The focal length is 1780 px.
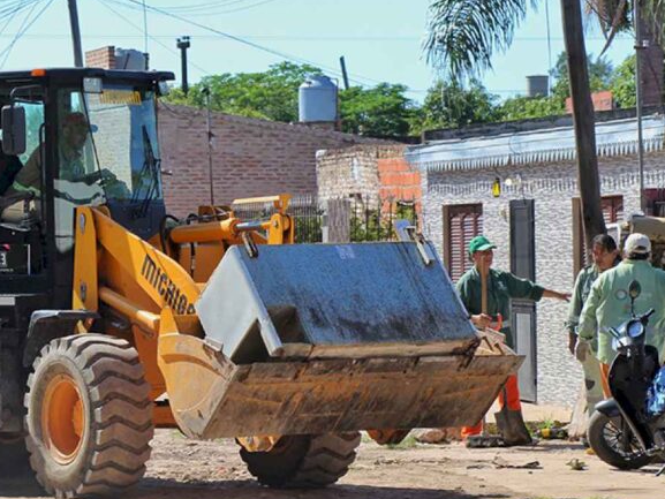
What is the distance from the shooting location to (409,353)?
11.7 metres

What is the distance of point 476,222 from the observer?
77.2ft

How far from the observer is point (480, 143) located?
23013mm

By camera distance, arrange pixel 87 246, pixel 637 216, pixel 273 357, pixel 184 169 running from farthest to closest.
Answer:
pixel 184 169
pixel 637 216
pixel 87 246
pixel 273 357

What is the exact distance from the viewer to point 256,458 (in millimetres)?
13589

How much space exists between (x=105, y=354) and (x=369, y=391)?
6.07 feet

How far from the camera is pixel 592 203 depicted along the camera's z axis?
17.3 metres

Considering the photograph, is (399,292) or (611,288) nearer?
(399,292)

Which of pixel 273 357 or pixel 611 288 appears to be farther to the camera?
pixel 611 288

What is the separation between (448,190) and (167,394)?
12.2 m

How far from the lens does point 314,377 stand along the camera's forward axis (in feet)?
37.5

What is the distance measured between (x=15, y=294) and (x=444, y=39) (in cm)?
588

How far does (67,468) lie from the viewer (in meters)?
12.4

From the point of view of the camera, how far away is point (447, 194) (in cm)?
2392

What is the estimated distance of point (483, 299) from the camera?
53.2 feet

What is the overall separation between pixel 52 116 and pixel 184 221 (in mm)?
1324

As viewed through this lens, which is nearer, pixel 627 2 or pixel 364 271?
pixel 364 271

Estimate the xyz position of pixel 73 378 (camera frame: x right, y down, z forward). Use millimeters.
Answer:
(-1800, 896, 12349)

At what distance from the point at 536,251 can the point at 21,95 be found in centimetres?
992

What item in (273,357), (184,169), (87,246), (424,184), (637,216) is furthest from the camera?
(184,169)

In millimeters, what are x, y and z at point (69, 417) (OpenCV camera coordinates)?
(-1882, 1205, 12736)

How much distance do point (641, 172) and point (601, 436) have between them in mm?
6329

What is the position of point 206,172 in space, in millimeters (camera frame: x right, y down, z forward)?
(-2565, -1576, 36384)
